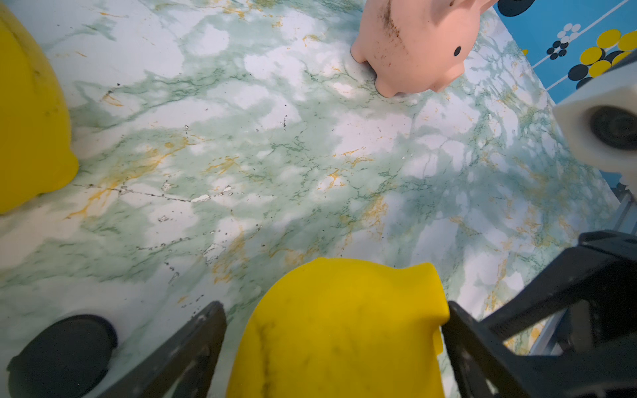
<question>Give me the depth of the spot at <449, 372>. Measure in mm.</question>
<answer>182</answer>
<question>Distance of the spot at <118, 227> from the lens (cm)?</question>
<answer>13</answer>
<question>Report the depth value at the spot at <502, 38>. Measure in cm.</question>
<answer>45</answer>
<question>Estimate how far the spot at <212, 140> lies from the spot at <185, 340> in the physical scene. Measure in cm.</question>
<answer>13</answer>
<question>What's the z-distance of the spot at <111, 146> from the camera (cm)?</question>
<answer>14</answer>
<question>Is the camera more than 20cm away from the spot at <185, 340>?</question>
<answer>no</answer>
